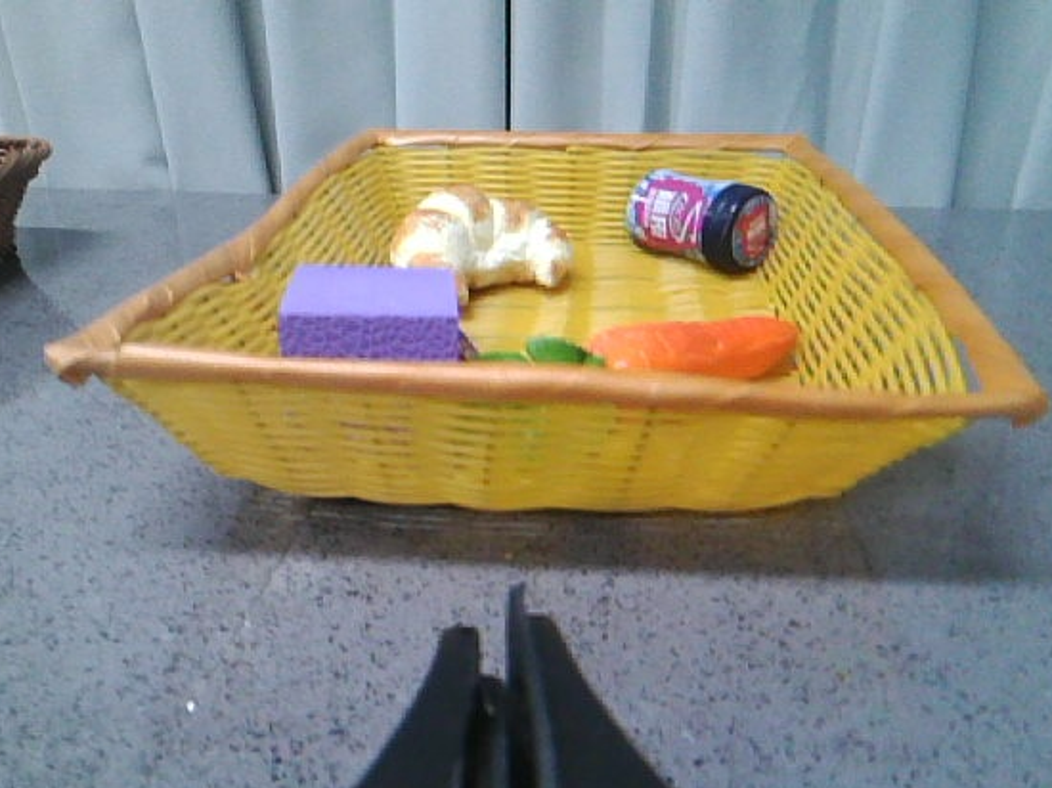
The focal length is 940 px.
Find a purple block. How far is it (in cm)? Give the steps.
Position in the image: (343, 310)
Endpoints: (280, 309), (457, 315)
Size in the image = sqrt((457 - 280)**2 + (315 - 309)**2) = 177 px
Physical size ~ 5.9 cm
Distance from the camera = focal length * physical size / size in the image = 940 * 5.9 / 177 = 31.3 cm
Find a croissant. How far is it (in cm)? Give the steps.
Position in the image: (496, 240)
Endpoints: (417, 207), (548, 286)
Size in the image = sqrt((548 - 417)**2 + (286 - 207)**2) = 153 px
Physical size ~ 8.3 cm
Distance from the camera = focal length * physical size / size in the image = 940 * 8.3 / 153 = 51.0 cm
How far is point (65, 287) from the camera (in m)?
0.570
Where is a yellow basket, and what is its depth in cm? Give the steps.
Position in the image: (471, 435)
Endpoints: (104, 317), (992, 325)
Size in the image = sqrt((992 - 104)**2 + (325 - 317)**2) = 888 px
Physical size ~ 29.1 cm
Distance from the camera = focal length * physical size / size in the image = 940 * 29.1 / 888 = 30.8 cm
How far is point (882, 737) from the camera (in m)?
0.245
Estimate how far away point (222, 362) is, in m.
0.272
